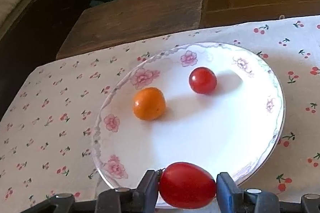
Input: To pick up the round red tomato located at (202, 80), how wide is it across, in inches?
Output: 1.1in
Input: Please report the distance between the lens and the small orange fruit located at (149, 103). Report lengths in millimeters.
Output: 270mm
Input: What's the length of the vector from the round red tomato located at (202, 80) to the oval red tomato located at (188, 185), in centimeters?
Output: 15.7cm
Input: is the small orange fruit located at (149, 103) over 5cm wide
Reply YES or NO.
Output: NO
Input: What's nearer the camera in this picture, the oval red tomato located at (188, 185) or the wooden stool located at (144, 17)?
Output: the oval red tomato
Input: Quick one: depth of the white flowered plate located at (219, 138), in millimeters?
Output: 249mm
